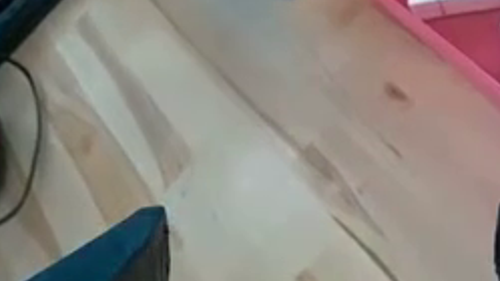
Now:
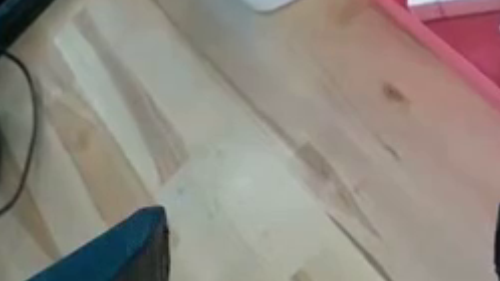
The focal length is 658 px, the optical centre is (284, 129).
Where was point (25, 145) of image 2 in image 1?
[29, 151]
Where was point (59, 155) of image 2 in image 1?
[62, 160]
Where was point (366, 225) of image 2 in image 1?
[370, 225]
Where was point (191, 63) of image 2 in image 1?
[193, 66]
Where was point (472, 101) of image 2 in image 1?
[475, 99]
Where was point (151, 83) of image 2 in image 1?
[154, 86]
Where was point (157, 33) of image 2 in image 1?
[159, 36]
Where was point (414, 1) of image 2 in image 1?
out of view
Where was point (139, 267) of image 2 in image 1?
on the gripper
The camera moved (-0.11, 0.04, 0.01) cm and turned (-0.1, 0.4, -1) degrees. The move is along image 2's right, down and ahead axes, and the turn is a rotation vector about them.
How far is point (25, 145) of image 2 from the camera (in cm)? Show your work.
Match in image 1: (29, 151)
Lens distortion: small
Without the rotation = (29, 151) rotated by (0.1, -0.4, 1) degrees = (23, 145)
Disparity in x = 23 − 25 = -2 px, too small to triangulate
Estimated depth ≈ 57.7 cm
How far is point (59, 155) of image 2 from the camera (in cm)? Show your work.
Match in image 1: (62, 160)
Lens distortion: small
Without the rotation = (62, 160) rotated by (0.1, -0.4, 1) degrees = (56, 155)
Disparity in x = 56 − 59 = -3 px, too small to triangulate
Estimated depth ≈ 55.2 cm
